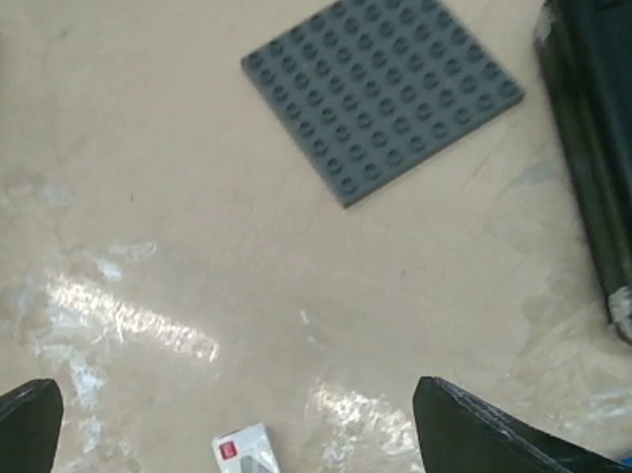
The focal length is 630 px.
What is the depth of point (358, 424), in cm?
34.3
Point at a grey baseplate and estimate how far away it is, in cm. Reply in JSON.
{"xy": [380, 78], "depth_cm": 38.7}
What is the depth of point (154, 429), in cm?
36.3
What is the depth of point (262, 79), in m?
0.402
